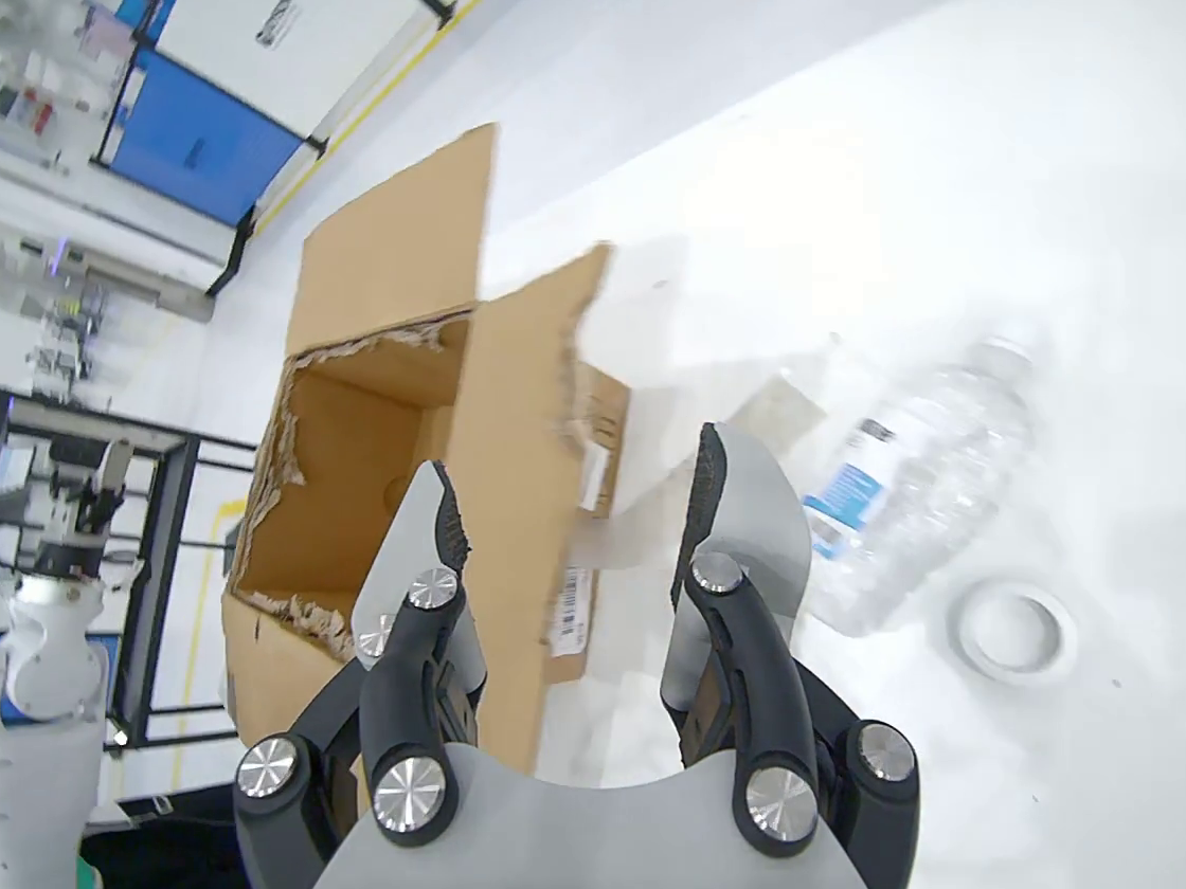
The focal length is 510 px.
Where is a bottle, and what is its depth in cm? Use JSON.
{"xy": [918, 477], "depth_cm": 25.0}
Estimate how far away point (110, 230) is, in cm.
357.8
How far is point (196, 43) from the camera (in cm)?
267.8
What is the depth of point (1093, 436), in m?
0.241
